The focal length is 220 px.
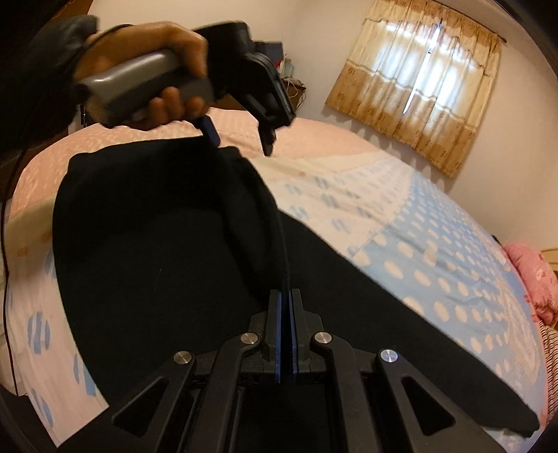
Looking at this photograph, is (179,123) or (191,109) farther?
(179,123)

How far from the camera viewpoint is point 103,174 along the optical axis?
0.148 metres

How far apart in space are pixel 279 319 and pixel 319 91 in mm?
2507

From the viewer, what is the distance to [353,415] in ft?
0.128

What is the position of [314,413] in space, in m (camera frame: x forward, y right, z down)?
(0.099, 0.021, 0.105)

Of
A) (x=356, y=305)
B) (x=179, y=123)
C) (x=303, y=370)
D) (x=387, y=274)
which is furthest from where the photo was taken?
(x=179, y=123)

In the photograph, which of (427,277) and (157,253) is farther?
(427,277)

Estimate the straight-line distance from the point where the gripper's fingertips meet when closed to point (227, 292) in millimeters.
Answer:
37

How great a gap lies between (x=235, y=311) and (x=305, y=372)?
0.076m

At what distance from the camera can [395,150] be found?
1.746m

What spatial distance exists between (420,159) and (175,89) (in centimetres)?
217.3

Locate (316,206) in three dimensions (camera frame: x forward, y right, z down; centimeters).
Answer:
(27.4, 4.7, -4.4)

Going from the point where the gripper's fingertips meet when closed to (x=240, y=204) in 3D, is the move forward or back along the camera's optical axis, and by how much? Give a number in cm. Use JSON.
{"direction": "forward", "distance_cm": 5.4}

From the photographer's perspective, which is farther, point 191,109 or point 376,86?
point 376,86

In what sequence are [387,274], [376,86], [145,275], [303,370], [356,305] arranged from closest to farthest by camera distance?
[303,370], [145,275], [356,305], [387,274], [376,86]

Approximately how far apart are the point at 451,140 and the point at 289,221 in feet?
6.852

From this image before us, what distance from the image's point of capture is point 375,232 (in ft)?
0.908

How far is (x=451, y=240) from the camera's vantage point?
39.7 centimetres

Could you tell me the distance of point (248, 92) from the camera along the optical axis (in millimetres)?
147

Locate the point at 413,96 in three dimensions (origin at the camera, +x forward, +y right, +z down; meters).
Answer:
(1.373, 1.233, -1.344)

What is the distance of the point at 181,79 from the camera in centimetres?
11.1

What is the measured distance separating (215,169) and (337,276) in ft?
0.511

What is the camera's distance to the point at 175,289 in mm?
125

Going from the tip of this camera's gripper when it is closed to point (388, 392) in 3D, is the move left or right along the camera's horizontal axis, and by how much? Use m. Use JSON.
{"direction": "right", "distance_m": 0.032}

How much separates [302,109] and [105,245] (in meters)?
2.518

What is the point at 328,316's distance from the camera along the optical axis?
0.470 ft

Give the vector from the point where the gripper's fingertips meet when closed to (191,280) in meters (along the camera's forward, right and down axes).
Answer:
(0.004, -0.060, -0.010)
